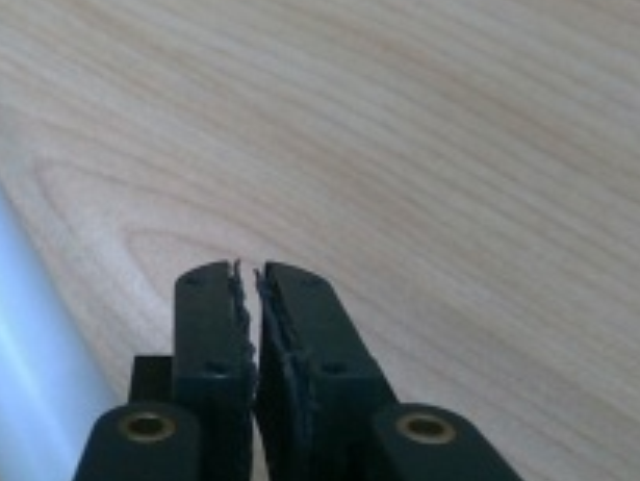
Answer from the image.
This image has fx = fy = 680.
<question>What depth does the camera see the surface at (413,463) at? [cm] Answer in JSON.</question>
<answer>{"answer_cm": 6.6}</answer>
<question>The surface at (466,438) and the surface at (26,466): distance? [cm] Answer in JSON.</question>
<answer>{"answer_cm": 6.3}</answer>
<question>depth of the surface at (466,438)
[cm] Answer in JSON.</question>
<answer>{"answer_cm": 7.1}</answer>
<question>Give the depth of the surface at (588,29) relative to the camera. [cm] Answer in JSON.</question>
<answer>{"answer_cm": 18.4}</answer>
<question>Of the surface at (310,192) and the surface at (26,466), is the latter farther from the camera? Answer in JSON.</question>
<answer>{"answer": false}</answer>
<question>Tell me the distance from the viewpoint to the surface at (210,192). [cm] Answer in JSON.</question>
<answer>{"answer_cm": 15.3}</answer>
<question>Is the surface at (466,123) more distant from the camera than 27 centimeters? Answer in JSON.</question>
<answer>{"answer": false}</answer>
